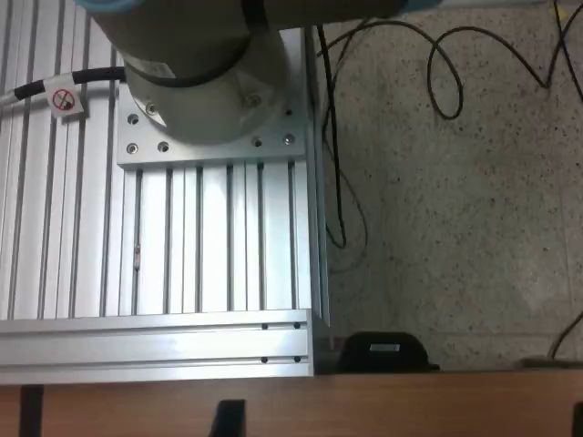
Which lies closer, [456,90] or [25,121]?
[25,121]

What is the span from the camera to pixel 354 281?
52.21 inches

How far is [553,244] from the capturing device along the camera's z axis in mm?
1305

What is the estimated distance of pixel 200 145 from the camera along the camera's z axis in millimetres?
525

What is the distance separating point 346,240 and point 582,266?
0.538 metres

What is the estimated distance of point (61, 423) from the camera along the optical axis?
0.562m

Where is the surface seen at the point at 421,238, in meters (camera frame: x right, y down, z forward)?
(0.313, 0.043, 1.337)

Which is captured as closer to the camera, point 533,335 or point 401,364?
point 401,364

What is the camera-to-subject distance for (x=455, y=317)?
1292 millimetres

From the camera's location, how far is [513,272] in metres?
1.301

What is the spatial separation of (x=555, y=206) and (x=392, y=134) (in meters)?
0.418

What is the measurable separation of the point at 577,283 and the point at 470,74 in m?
0.567

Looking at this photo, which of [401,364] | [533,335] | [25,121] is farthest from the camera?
[533,335]

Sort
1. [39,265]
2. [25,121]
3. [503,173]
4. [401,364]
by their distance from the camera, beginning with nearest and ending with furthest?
[39,265]
[25,121]
[401,364]
[503,173]

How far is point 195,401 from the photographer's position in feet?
1.823

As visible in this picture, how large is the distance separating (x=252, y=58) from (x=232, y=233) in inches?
6.46

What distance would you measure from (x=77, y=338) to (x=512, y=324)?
3.415 feet

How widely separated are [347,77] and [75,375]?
1.119 meters

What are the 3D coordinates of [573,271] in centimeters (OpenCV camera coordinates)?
(64.7, 11.8, 128.8)

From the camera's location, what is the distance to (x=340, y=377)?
1.806ft

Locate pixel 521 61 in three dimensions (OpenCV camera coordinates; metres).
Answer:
(0.578, -0.398, 1.408)

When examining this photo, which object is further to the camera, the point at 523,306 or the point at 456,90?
the point at 456,90

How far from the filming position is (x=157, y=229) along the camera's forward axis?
0.535 metres
